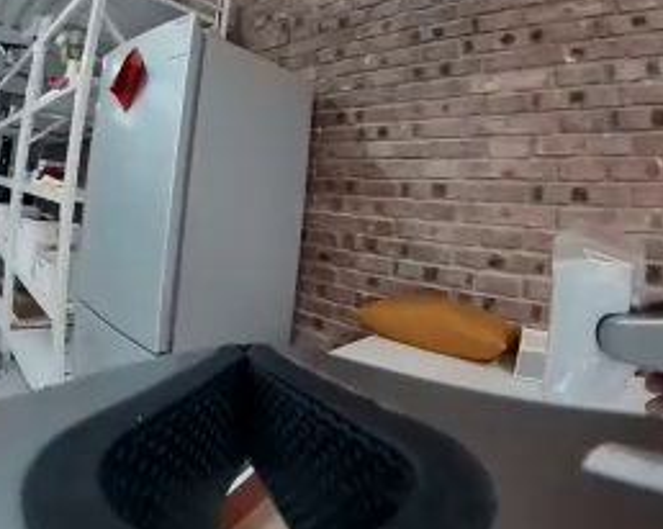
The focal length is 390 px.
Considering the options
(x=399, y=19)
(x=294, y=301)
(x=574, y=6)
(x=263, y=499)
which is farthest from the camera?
(x=294, y=301)

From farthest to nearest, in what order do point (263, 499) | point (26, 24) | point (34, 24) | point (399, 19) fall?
point (26, 24) > point (34, 24) > point (399, 19) > point (263, 499)

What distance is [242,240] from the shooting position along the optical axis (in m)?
1.051

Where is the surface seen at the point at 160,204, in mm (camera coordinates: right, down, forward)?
(-391, -129, 829)

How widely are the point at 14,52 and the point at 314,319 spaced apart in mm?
3562

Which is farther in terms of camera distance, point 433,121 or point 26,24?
point 26,24

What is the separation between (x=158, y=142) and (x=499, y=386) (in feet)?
3.046

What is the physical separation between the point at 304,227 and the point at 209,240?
1.571 ft

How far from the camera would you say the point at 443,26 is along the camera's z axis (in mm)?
1022

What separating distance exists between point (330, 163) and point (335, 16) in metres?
0.549

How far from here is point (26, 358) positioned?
1.514m

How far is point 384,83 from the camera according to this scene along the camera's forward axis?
3.765 ft

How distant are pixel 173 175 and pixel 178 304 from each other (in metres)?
0.312

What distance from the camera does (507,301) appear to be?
3.351 ft

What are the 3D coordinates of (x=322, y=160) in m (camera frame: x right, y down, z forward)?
(-0.025, -0.354, 1.304)

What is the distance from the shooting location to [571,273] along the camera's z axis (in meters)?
0.209

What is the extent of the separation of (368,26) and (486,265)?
2.767ft

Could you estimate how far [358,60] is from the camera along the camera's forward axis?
3.904 feet

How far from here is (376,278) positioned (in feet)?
4.021

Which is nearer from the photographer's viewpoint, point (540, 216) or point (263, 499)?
point (263, 499)

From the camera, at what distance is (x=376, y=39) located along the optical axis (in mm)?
1143

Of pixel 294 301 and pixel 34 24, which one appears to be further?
pixel 34 24

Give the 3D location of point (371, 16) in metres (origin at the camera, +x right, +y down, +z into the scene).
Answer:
(0.165, -0.818, 1.142)
